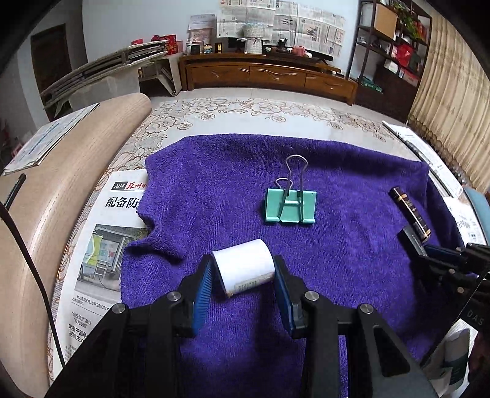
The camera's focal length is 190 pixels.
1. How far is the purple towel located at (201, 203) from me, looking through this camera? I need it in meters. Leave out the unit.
0.152
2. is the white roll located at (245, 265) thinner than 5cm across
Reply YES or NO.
YES.
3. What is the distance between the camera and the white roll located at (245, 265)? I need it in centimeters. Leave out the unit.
10.1
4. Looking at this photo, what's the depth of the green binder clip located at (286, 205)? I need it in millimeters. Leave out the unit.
146
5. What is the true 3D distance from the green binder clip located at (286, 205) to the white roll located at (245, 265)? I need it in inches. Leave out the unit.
2.6
